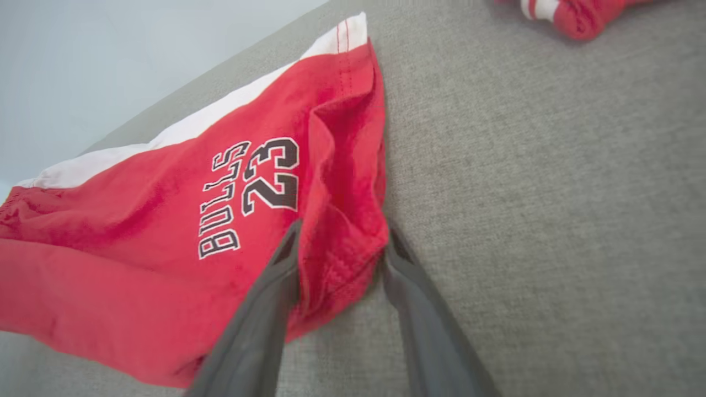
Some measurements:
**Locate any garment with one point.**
(138, 220)

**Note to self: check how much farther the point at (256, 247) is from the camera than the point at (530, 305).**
0.039 m

